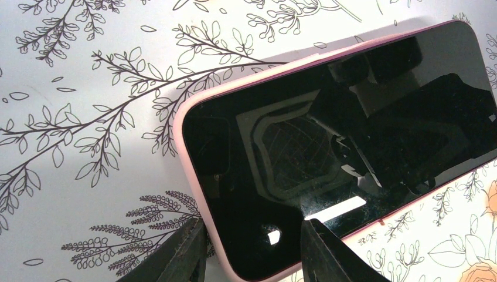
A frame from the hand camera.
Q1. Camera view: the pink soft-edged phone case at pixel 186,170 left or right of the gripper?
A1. Left.

